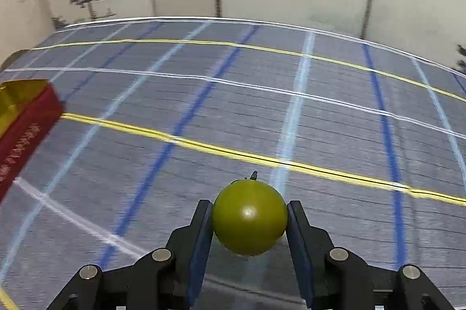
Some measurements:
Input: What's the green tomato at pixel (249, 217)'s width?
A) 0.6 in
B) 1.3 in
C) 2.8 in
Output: B)
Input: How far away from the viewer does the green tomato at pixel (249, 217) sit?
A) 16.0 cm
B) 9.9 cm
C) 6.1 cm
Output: B)
